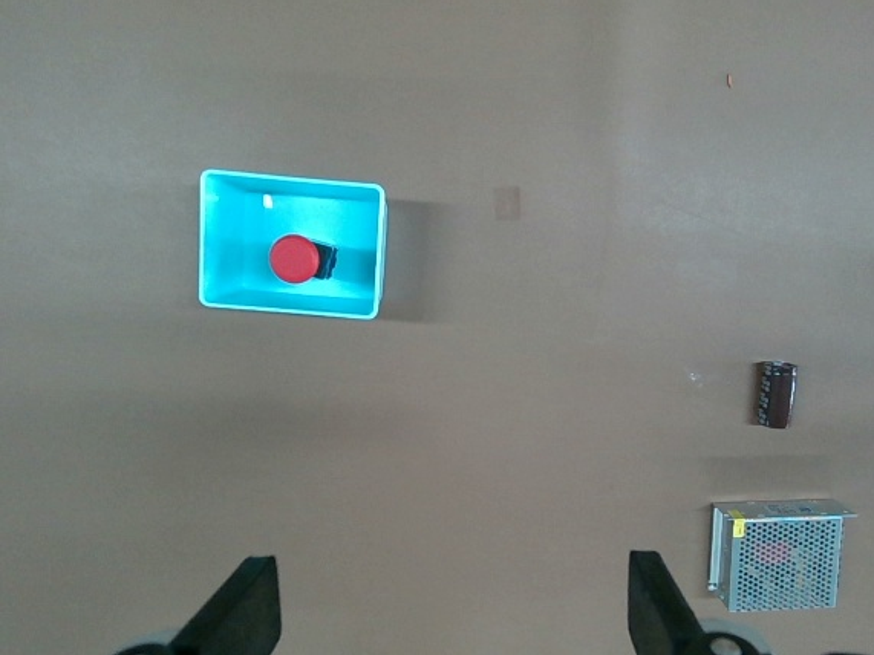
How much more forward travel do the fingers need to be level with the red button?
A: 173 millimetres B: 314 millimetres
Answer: B: 314 millimetres
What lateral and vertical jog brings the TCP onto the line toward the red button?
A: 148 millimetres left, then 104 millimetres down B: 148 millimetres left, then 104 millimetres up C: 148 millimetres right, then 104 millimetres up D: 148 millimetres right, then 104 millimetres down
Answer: B: 148 millimetres left, then 104 millimetres up
